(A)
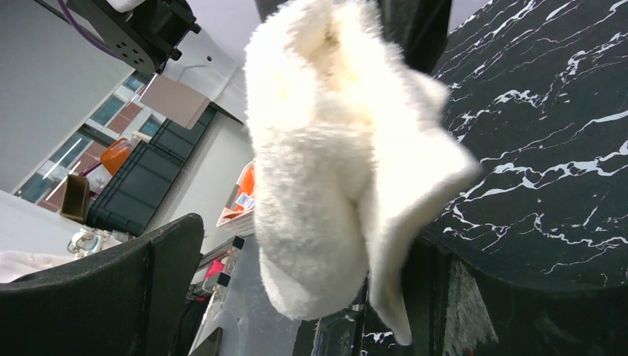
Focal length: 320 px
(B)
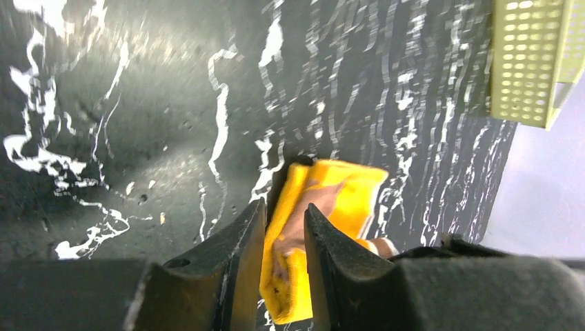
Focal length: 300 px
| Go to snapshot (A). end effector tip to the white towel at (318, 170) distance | 0.070 metres. |
